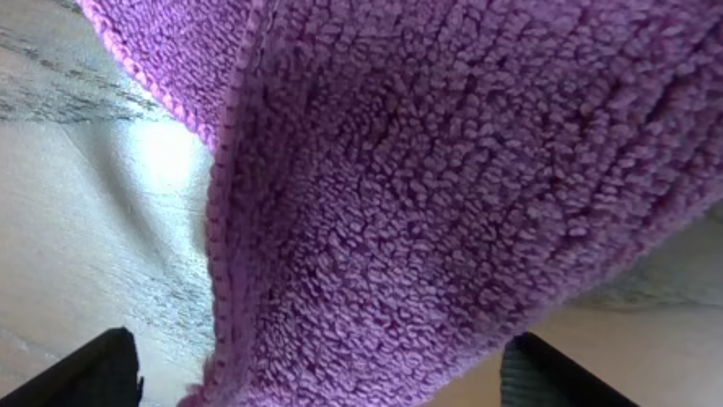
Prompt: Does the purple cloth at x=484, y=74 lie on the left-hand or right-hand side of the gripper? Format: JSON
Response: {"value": "right"}

